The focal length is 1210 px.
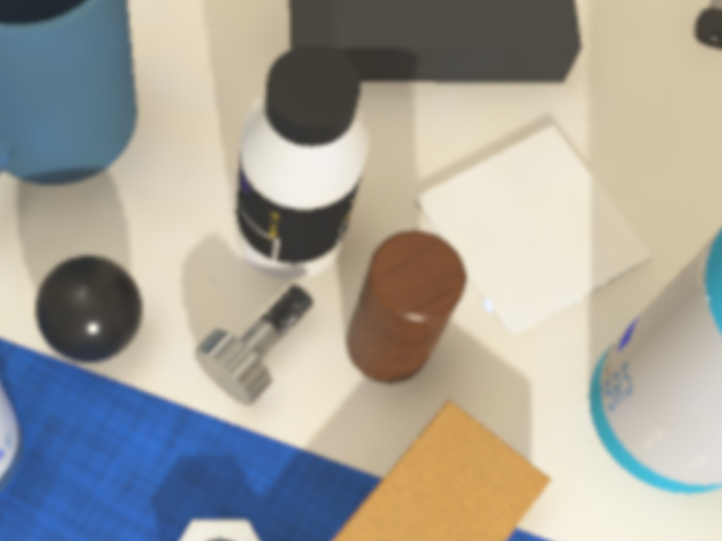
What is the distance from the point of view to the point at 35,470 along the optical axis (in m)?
0.428

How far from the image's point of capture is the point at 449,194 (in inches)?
19.24

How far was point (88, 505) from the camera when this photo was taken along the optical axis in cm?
42.5

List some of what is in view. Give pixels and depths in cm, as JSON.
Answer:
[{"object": "nut", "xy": [229, 539], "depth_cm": 41.1}, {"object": "cylinder", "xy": [404, 306], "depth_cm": 39.6}, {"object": "ball", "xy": [88, 308], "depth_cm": 41.4}, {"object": "bolt", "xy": [245, 354], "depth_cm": 42.6}]

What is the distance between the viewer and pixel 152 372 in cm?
44.8

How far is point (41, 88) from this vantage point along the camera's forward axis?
16.10 inches

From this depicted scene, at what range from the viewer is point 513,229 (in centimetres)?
48.6
